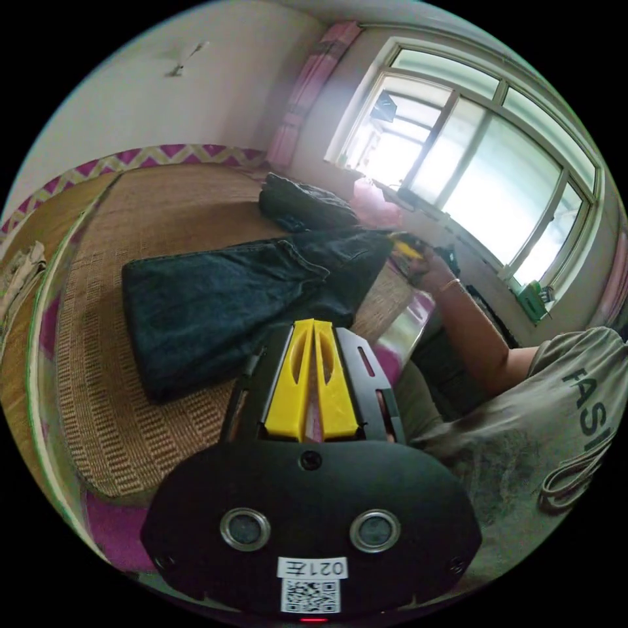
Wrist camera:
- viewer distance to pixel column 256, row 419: 6.3 cm
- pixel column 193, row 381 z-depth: 18.1 cm
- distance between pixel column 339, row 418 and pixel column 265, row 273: 31.1 cm
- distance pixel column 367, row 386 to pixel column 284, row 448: 4.4 cm
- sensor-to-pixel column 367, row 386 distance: 7.7 cm
